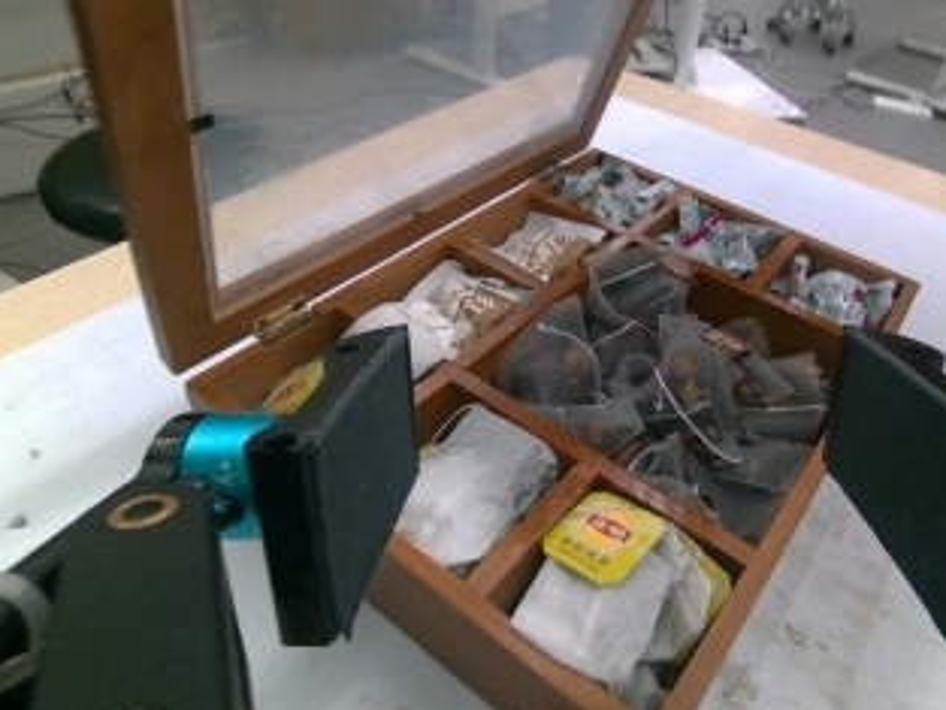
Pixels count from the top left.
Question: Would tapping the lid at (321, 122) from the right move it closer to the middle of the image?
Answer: no

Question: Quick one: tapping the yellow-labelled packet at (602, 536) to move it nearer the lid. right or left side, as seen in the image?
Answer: right

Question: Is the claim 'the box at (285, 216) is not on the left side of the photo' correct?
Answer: no

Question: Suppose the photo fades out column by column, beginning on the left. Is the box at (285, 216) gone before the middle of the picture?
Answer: yes

